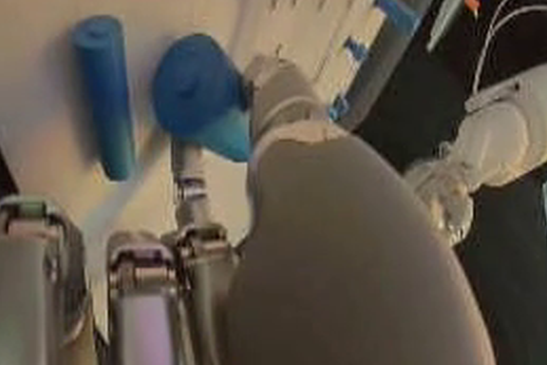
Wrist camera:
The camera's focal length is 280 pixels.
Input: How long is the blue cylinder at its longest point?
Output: 5.0 centimetres
